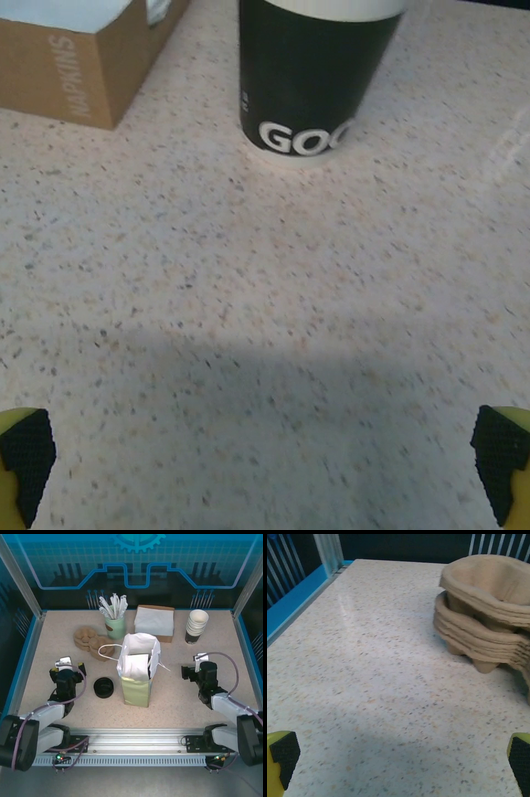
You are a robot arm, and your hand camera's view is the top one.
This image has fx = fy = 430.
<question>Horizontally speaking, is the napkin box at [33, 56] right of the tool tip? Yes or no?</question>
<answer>no</answer>
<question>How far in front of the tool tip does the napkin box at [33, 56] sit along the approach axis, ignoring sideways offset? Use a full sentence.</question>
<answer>The axial distance from the jaws to the napkin box at [33, 56] is 18.1 cm.</answer>
